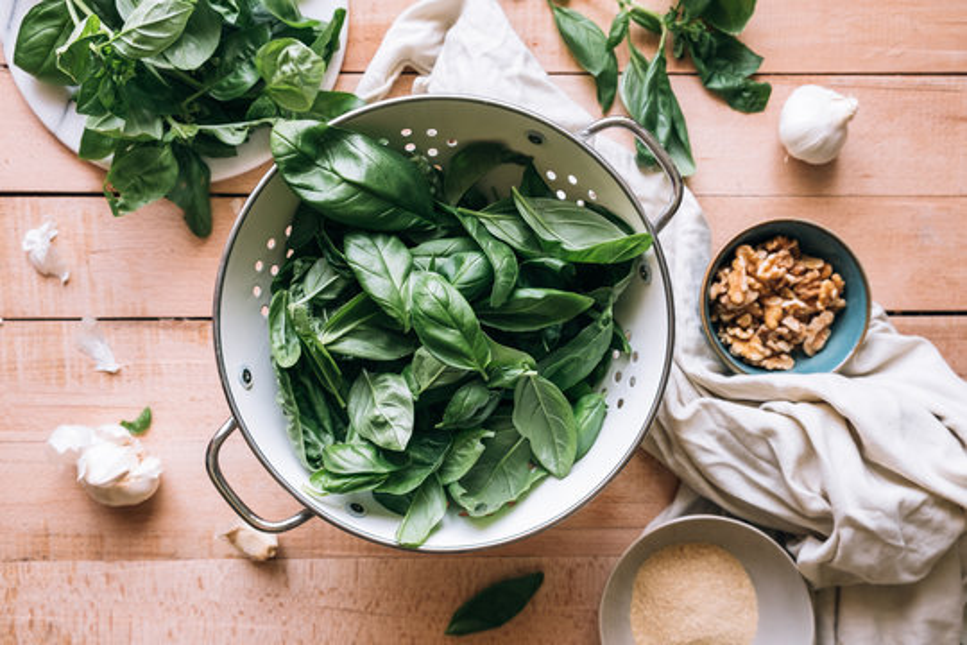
distance from the white colander at pixel (439,146) to the blue ceramic bowl at pixel (844,319)	0.258 metres
depth of the white colander	0.631 metres
3D distance between the walnuts in bowl at pixel (774,303) and the pile of basil leaves at pixel (437,323)	0.214 metres
further back: the walnuts in bowl at pixel (774,303) or the pile of basil leaves at pixel (437,323)	the walnuts in bowl
